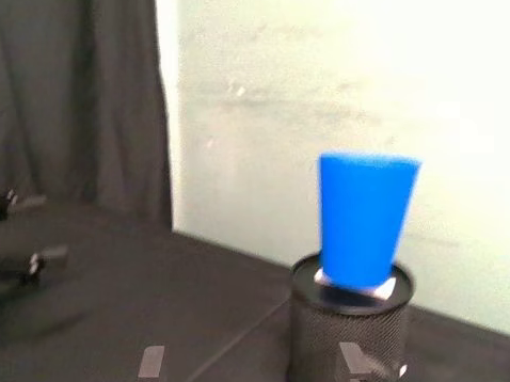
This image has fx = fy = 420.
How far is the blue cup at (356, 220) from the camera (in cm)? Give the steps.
Physical size ≈ 4.9 cm
Edge pixels: (321, 220), (402, 220)
Size in the image = 402 - 321 = 81 px
Depth = focal length * physical size / size in the image = 420 * 4.9 / 81 = 25.4 cm
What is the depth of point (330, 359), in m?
0.276
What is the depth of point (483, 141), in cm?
60.4
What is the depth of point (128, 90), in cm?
88.8
